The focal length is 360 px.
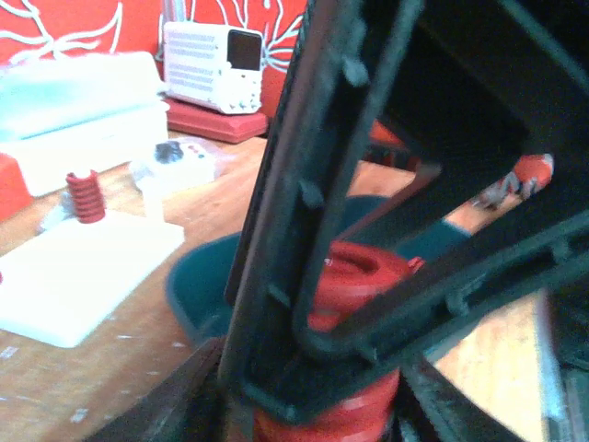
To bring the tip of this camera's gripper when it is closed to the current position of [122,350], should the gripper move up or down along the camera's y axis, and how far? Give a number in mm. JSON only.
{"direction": "down", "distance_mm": 59}

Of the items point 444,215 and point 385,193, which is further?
point 385,193

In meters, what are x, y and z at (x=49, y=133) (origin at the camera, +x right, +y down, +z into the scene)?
(-0.307, -0.113, 0.433)

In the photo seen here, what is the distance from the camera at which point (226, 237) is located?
288 millimetres

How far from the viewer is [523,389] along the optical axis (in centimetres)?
25.8

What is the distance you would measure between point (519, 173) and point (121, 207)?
24.84 inches

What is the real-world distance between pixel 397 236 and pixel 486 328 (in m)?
0.267

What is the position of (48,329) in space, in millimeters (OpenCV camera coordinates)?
(-185, 76, 259)

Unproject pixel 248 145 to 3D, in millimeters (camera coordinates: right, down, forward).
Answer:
(-96, -149, 664)

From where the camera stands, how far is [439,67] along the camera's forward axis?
0.084 m

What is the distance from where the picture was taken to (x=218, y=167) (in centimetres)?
51.8

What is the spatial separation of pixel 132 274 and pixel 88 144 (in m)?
0.262

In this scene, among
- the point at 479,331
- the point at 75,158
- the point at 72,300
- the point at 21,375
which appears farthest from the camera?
the point at 75,158

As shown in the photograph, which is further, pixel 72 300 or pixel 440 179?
pixel 72 300

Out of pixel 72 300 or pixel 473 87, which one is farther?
pixel 72 300

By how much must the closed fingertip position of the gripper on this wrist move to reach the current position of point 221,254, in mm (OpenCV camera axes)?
(-64, -10, 193)

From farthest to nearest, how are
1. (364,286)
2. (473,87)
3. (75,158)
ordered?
(75,158) > (473,87) > (364,286)

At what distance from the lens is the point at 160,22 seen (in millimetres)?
750

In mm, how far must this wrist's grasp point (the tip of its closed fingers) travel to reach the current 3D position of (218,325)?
208

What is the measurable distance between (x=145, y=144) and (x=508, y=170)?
0.585 metres

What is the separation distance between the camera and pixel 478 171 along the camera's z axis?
3.56 inches

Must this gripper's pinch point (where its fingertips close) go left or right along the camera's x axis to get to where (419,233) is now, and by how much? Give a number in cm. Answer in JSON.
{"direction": "right", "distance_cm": 3.1}

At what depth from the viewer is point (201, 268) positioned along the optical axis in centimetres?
27.9

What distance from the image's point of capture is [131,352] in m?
0.264

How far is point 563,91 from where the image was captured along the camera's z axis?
45 mm

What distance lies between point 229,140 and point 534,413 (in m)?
0.577

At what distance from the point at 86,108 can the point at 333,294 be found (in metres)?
0.530
